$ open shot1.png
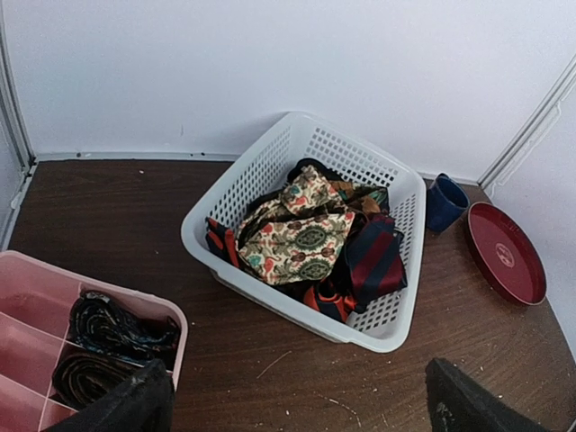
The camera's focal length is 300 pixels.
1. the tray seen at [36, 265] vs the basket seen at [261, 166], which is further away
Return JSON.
{"answer": "basket"}
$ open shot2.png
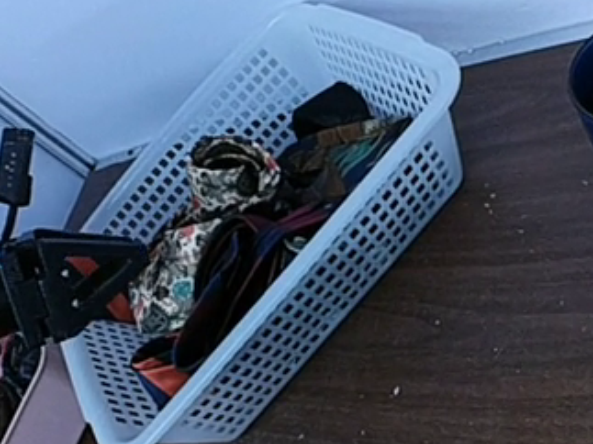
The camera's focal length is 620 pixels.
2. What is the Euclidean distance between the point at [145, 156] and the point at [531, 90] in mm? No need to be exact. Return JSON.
{"answer_mm": 338}
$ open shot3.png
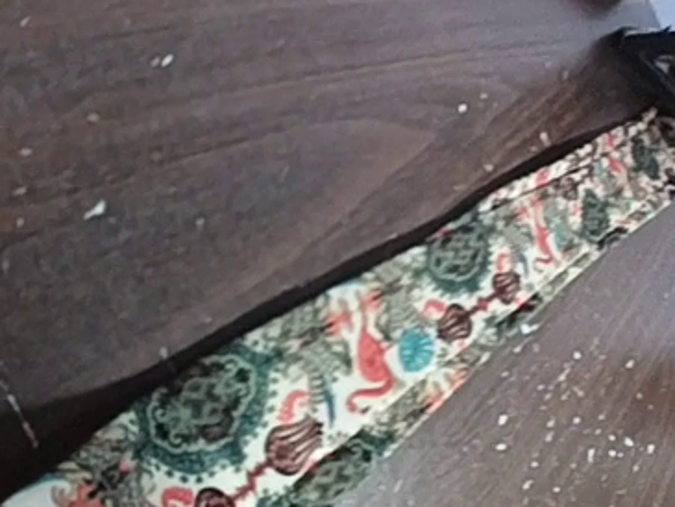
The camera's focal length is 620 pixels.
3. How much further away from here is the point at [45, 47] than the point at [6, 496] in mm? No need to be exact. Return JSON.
{"answer_mm": 27}
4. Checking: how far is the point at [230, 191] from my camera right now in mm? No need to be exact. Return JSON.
{"answer_mm": 160}
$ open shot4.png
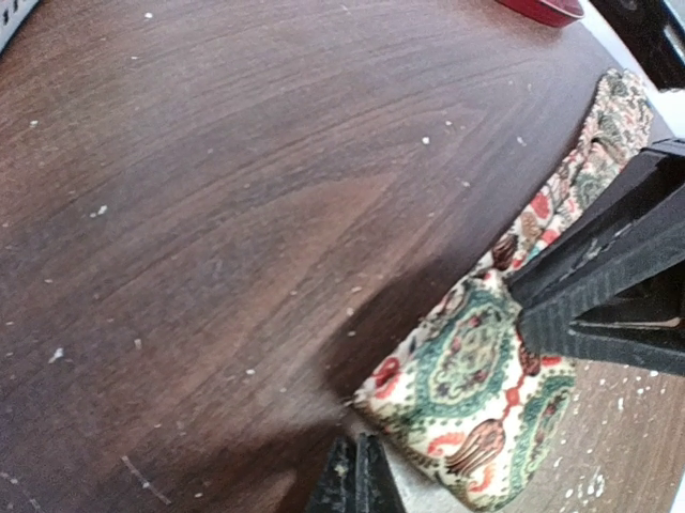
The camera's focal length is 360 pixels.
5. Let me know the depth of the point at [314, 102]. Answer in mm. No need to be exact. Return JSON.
{"answer_mm": 137}
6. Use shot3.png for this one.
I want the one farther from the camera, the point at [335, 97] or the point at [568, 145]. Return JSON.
{"answer": "point at [568, 145]"}
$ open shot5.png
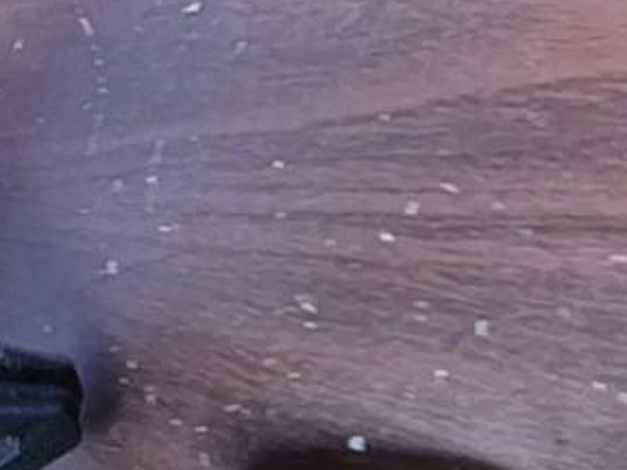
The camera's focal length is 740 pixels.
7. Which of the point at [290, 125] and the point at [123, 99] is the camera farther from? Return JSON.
{"answer": "point at [123, 99]"}
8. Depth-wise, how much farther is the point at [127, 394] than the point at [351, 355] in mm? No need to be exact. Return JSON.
{"answer_mm": 47}
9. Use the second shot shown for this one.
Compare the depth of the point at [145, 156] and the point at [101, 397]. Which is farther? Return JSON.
{"answer": "point at [145, 156]"}
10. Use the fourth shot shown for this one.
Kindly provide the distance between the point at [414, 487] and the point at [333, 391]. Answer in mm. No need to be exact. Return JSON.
{"answer_mm": 42}
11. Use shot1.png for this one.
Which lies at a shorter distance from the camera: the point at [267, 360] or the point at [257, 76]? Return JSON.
{"answer": "point at [267, 360]"}
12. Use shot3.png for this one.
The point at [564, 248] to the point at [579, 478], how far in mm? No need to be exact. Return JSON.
{"answer_mm": 100}
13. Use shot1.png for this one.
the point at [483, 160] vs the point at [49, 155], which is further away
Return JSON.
{"answer": "point at [483, 160]"}
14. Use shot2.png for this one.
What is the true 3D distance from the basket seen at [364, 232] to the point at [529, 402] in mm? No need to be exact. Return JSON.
{"answer_mm": 148}
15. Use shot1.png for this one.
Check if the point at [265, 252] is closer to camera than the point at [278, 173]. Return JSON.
{"answer": true}
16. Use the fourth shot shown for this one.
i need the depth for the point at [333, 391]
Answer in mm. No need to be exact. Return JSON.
{"answer_mm": 102}
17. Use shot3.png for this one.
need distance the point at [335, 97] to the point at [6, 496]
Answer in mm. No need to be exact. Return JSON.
{"answer_mm": 148}
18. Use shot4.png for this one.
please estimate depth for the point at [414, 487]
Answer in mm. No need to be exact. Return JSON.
{"answer_mm": 98}
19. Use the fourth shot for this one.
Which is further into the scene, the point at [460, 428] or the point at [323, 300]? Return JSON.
{"answer": "point at [323, 300]"}
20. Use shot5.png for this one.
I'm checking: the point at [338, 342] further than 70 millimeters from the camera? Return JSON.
{"answer": true}
